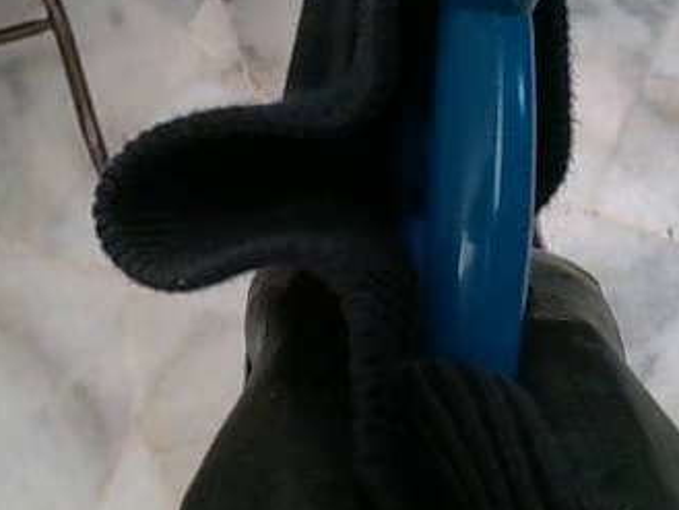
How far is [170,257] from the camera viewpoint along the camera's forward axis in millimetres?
72

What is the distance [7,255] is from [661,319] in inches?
28.97

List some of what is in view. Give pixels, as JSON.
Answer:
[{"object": "blue hanger", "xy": [488, 186]}]

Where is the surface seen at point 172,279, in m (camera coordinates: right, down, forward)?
(-0.015, 0.002, 0.074)

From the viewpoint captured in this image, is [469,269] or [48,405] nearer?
[469,269]

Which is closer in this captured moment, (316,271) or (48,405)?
(316,271)

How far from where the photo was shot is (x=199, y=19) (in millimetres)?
1118

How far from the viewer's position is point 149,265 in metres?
0.072

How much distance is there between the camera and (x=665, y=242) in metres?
0.845

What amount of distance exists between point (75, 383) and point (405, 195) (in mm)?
895

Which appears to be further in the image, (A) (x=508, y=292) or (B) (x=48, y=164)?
(B) (x=48, y=164)

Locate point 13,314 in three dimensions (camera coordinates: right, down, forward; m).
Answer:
(-0.370, 0.068, 0.960)

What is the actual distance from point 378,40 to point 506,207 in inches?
0.71

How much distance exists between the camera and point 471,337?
6.5cm

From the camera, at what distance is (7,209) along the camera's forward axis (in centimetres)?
103.2

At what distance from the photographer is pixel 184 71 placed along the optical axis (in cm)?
107.8

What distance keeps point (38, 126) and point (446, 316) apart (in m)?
1.109

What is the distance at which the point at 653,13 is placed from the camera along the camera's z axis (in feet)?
3.197
